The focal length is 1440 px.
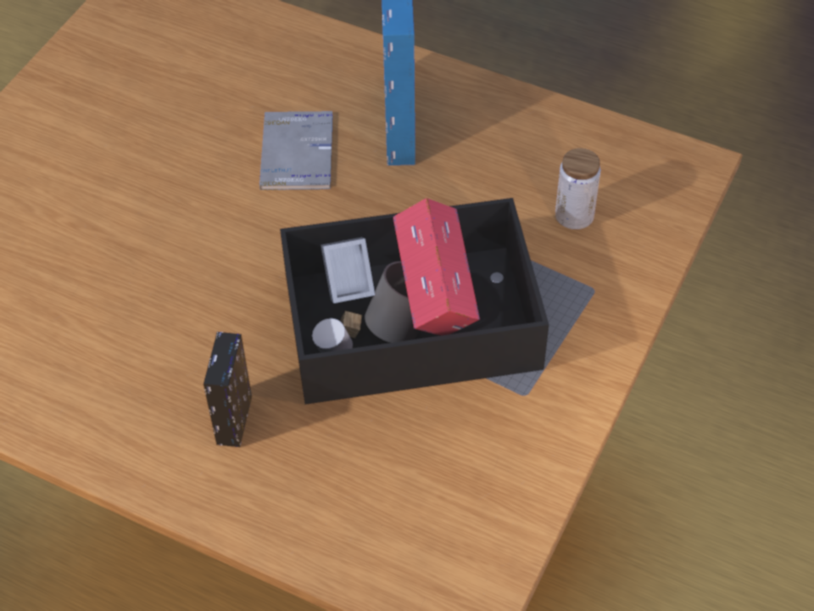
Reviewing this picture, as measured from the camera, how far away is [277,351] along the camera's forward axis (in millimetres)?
2300

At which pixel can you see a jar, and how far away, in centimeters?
[577, 188], 235.9 centimeters

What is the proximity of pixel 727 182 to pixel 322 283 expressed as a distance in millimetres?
733

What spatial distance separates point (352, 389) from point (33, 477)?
947 mm

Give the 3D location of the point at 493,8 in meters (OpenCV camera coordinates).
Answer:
(0.223, -0.763, 3.699)

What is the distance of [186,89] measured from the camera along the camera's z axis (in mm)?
2662

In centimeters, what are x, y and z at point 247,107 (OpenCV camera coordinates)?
(-29.2, -36.2, 263.2)

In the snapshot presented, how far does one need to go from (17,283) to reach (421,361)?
2.320 feet

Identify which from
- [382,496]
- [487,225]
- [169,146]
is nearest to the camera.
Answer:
[382,496]

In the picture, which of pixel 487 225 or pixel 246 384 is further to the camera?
pixel 487 225

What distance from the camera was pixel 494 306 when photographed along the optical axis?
234.5cm

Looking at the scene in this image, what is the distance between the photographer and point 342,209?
248.1 cm

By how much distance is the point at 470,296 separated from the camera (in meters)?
2.180

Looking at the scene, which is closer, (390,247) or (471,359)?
(471,359)

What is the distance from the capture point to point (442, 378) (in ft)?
7.357

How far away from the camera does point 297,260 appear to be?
2356mm

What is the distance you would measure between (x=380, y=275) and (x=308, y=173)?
256 mm

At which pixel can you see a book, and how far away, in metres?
(296, 150), 2.550 metres

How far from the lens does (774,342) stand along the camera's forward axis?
120.15 inches
